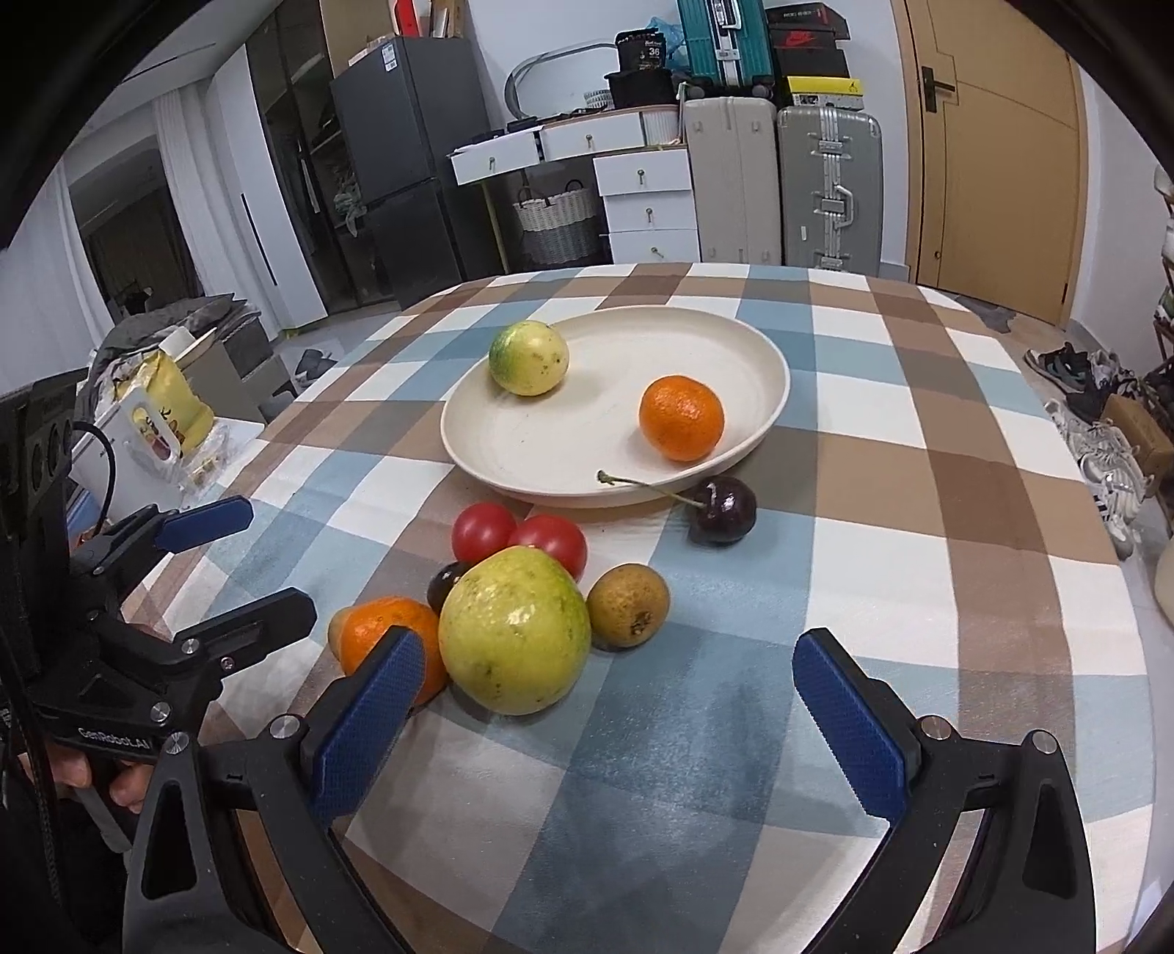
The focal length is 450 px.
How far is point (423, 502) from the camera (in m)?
0.234
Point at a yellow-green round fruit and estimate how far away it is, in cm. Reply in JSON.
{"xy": [515, 627], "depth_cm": 11.8}
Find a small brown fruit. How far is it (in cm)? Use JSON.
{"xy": [629, 597], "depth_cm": 14.7}
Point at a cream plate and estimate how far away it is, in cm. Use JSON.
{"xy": [544, 448], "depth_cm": 24.3}
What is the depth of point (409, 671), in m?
0.095
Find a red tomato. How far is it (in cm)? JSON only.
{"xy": [544, 531], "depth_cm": 16.8}
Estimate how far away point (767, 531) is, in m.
0.189
